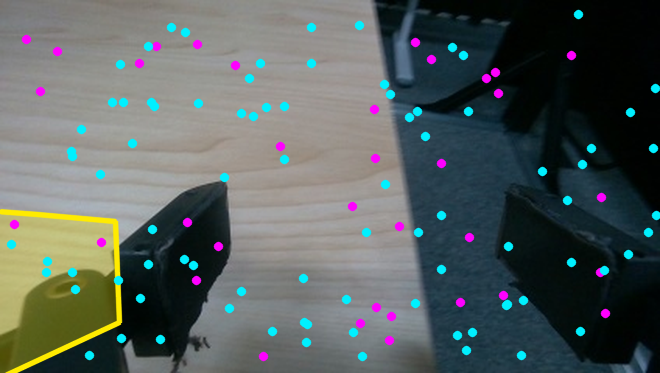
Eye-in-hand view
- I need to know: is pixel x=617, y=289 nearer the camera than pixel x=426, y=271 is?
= Yep
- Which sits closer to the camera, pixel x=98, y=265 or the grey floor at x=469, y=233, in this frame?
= pixel x=98, y=265
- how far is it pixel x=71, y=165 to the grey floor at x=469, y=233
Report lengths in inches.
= 36.0
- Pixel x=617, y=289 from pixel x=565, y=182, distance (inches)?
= 48.8
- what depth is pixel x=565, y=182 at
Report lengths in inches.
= 42.5
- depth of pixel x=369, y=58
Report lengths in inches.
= 10.2
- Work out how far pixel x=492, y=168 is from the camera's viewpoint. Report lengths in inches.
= 43.8
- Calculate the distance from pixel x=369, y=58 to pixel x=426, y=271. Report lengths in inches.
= 26.0
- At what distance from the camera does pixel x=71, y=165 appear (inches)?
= 6.0
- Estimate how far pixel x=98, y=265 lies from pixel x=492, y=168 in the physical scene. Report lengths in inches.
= 46.2
